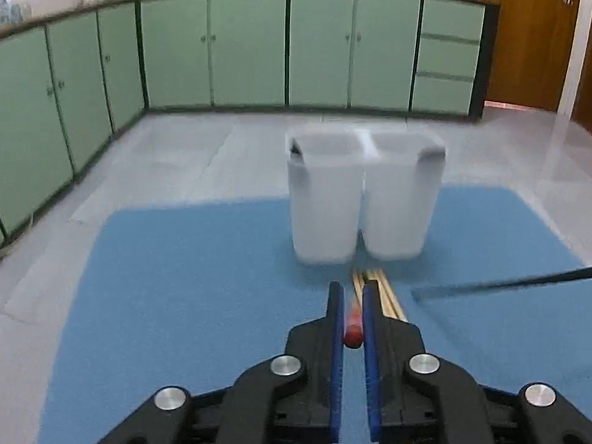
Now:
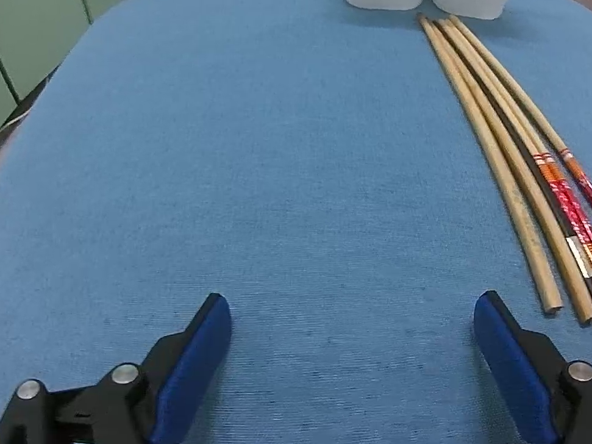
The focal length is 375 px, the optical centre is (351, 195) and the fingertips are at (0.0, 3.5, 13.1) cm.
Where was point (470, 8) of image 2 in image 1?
[395, 251]
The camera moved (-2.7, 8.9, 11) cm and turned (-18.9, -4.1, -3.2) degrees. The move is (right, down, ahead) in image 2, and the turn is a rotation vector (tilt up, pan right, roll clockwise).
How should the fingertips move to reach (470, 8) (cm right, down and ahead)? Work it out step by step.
In image 1: (395, 251)
Lens distortion: too large to triangulate
Depth by eye ≈ 27.2 cm
Right of the camera ≈ 9.8 cm
Down from the camera ≈ -15.4 cm
From the fingertips = (right, down, depth) − fingertips = (9.8, -15.4, 27.2) − (0.0, 3.5, 13.1) = (9.8, -18.9, 14.1) cm
Is that point where the fingertips would close? no
